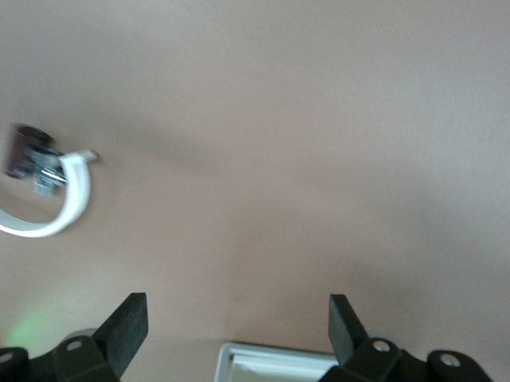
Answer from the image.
> Left or right: which way must the jaws travel to line up with the white curved clip?
Left
> Given the gripper's current pointing direction, how far ahead of the fingertips is the white curved clip?
200mm
> Estimate the vertical offset, in the gripper frame, from the end-effector axis to the white curved clip.
Up 82mm
